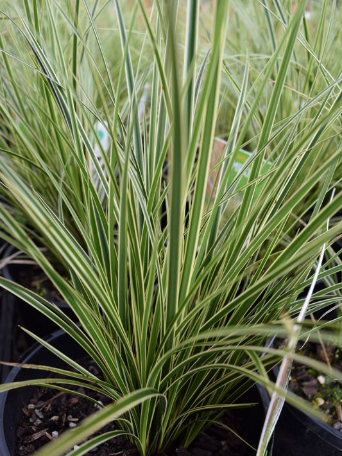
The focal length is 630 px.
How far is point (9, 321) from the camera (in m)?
0.861
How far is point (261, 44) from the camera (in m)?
0.899
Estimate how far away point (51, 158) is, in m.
0.784
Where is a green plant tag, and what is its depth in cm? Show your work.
Location: (234, 167)
Edge pixels: (210, 163), (265, 172)
Span in the image = √((265 - 210)² + (172 - 163)²) = 56 px
Physical span ≈ 6.4 cm
Distance = focal length × physical span / span in the image = 630 × 6.4 / 56 = 72.0 cm
